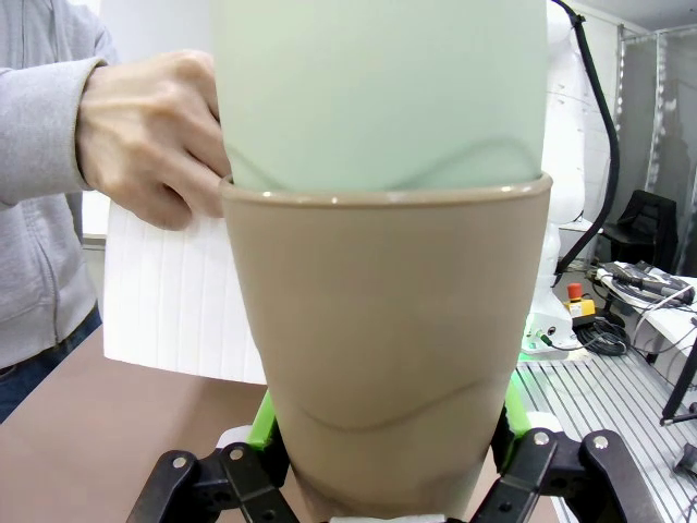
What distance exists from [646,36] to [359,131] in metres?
4.242

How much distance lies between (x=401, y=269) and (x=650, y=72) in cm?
405.2

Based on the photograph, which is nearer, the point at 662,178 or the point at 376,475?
the point at 376,475

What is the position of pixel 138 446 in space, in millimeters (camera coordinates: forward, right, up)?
(333, -215, -181)

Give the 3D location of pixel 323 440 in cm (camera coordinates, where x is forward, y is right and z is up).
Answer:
(8.8, -0.6, -4.1)

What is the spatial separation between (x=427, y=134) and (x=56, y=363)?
2.144ft

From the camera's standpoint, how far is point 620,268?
0.995 meters

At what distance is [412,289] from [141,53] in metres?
2.376

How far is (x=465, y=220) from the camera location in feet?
0.203

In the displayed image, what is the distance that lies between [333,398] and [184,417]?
1.238 ft

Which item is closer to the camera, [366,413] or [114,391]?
[366,413]

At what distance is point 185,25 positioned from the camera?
2153mm

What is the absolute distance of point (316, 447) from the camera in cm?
9.1

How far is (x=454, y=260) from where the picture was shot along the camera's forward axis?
6.5cm

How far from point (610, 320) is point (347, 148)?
3.553 feet

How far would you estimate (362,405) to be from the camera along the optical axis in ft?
0.261

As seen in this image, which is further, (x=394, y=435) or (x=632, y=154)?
(x=632, y=154)

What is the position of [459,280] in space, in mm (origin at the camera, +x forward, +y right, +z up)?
(67, 19, -2)

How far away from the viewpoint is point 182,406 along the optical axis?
40.1 cm

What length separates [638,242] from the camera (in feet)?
7.354

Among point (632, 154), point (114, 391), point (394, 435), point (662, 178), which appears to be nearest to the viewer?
point (394, 435)

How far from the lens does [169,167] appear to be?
17.9 cm

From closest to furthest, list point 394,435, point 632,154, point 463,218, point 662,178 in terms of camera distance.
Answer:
point 463,218, point 394,435, point 662,178, point 632,154
